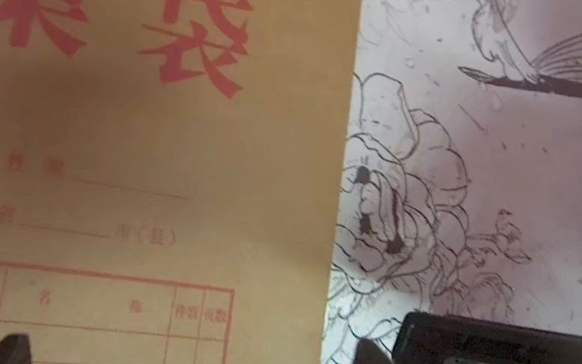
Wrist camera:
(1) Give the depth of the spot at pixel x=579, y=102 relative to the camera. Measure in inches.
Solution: I'd estimate 10.5 inches.
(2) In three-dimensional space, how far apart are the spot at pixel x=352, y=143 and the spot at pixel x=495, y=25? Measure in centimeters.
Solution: Best guess: 9.1 centimeters.
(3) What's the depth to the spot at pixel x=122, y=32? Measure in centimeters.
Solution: 15.4 centimeters or so.
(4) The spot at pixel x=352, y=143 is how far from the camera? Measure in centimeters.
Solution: The spot at pixel x=352, y=143 sits about 20.5 centimeters away.
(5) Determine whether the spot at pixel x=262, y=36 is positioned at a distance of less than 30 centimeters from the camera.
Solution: Yes
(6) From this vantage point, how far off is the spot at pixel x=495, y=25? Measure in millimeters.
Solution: 238 millimeters or so.
